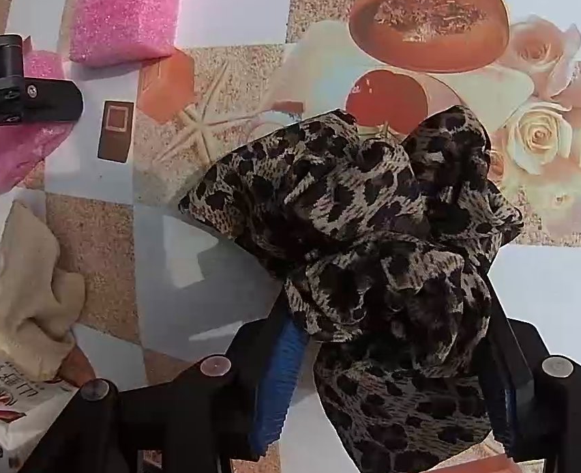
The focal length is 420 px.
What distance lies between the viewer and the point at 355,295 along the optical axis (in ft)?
0.311

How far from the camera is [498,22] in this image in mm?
109

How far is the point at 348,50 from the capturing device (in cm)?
12.8

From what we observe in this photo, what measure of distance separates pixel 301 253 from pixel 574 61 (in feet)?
0.344

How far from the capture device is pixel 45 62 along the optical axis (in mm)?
169

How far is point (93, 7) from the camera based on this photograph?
140mm

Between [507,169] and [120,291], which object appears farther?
[120,291]

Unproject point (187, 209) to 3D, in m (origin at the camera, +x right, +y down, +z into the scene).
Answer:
(-0.037, -0.009, 0.146)

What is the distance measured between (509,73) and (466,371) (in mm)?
91

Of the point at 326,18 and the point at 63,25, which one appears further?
the point at 63,25

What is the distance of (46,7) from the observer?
0.581 ft

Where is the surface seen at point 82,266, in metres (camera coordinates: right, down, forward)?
(-0.102, 0.017, 0.187)

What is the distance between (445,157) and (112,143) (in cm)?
13.7

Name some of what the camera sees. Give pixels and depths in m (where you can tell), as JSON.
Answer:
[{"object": "pouch", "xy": [31, 293]}, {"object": "leopard-print scrunchie", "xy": [371, 231], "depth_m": 0.099}]

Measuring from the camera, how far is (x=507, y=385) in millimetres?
68

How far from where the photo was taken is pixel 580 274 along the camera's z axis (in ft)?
0.376

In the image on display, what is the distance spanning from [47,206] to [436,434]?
197 millimetres

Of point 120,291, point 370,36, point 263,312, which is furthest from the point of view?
point 120,291
